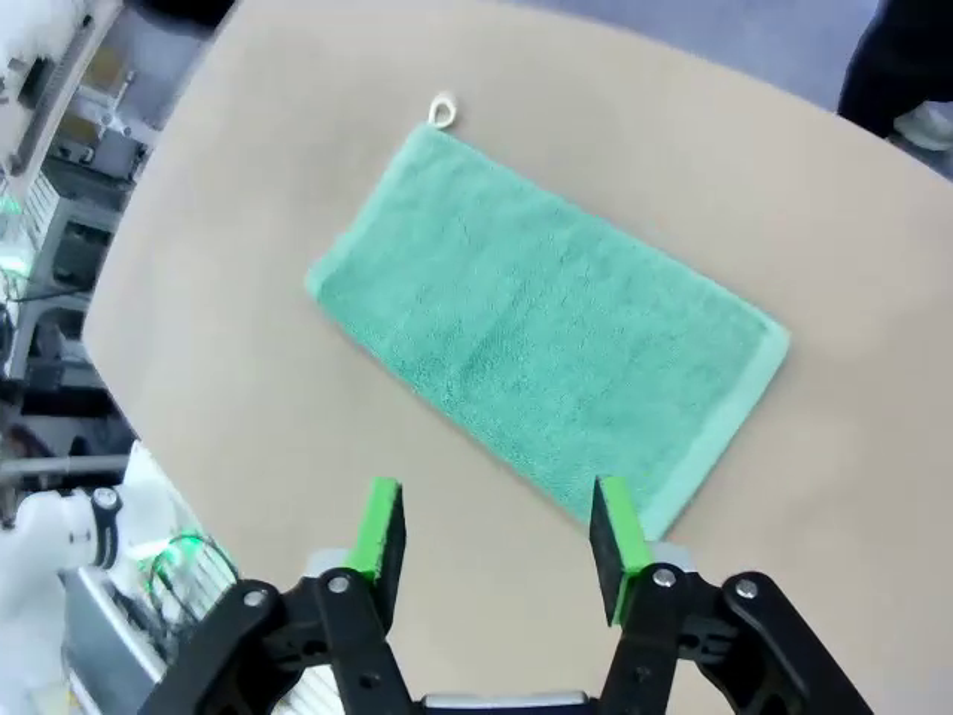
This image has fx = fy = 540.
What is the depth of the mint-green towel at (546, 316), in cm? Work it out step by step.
True size ≈ 17.3 cm
Endpoints: (468, 431), (609, 226)
Apparent size = √((609 - 468)² + (431 - 226)²) = 249 px
Distance = focal length × true size / apparent size = 540 × 17.3 / 249 = 37.5 cm
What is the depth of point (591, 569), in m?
0.339
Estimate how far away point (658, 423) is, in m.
0.330
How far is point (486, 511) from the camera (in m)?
0.376
